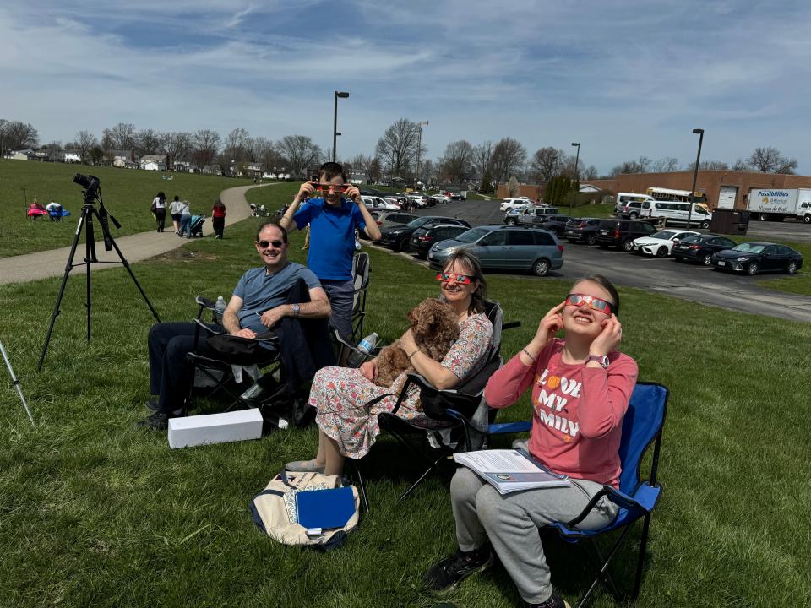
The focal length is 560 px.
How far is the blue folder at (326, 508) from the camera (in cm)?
292.1
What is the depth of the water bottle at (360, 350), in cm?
395.3
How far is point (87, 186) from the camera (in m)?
5.03
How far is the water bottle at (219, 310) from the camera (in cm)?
462.1
